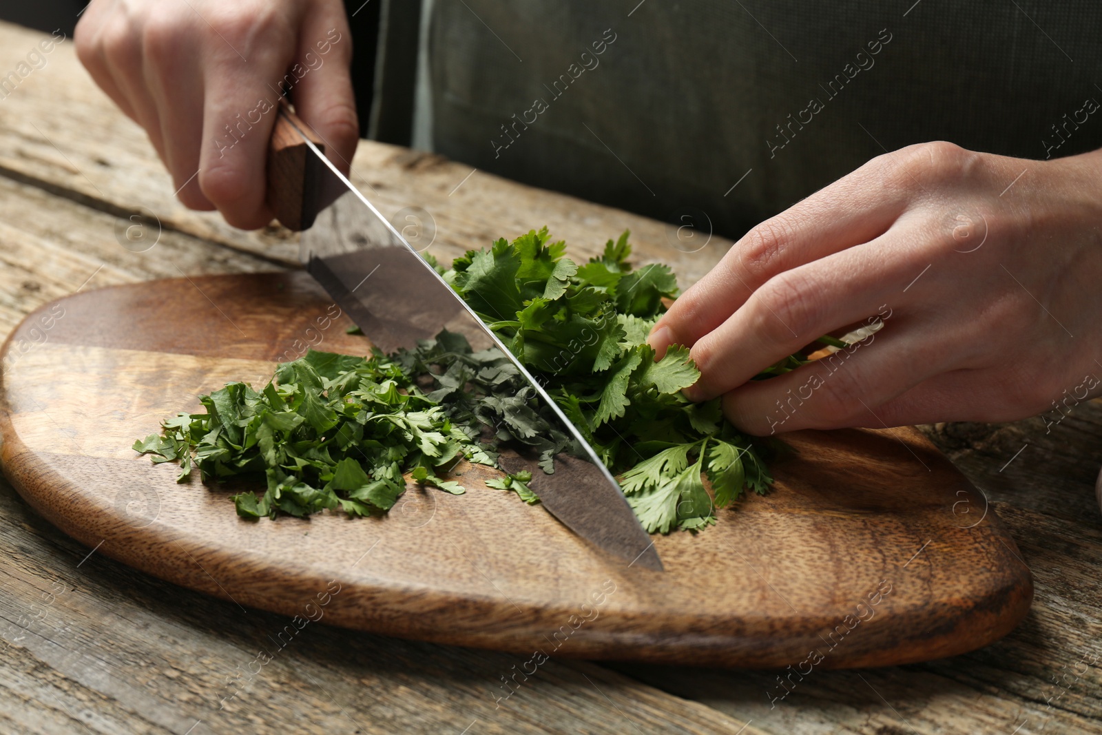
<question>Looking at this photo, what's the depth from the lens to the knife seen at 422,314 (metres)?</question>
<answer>0.376</answer>
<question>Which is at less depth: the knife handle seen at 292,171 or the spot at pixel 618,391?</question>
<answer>spot at pixel 618,391</answer>
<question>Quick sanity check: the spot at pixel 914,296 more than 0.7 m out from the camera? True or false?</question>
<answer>False.</answer>
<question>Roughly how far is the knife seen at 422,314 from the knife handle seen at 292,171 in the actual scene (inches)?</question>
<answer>3.4</answer>
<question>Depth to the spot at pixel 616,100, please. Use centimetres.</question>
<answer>56.3</answer>
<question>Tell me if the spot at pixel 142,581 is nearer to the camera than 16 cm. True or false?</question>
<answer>False.</answer>
